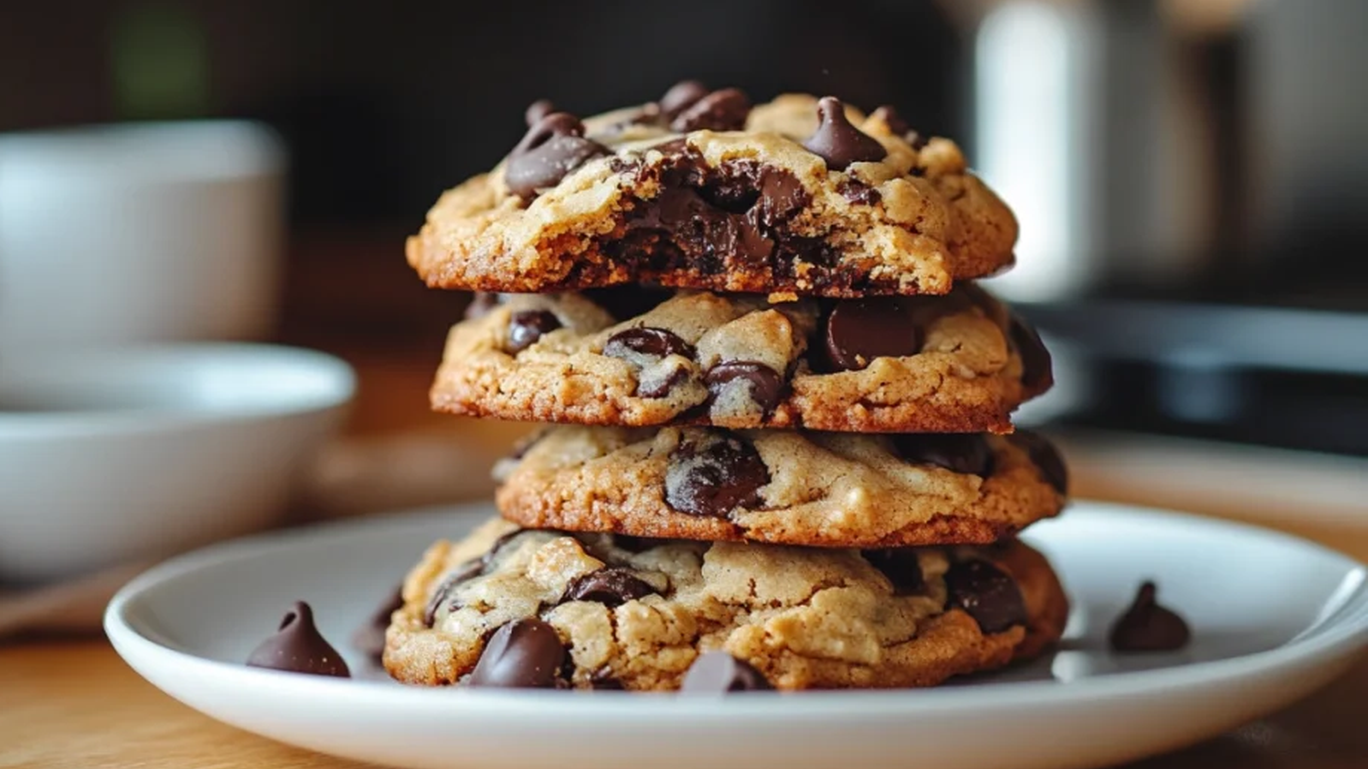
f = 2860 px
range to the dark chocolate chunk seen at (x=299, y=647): 0.397 metres
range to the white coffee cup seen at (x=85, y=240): 0.670 metres
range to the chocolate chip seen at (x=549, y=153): 0.394 metres
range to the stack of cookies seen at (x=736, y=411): 0.380 metres
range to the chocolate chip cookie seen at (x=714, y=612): 0.386 metres
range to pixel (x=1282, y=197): 0.830 metres
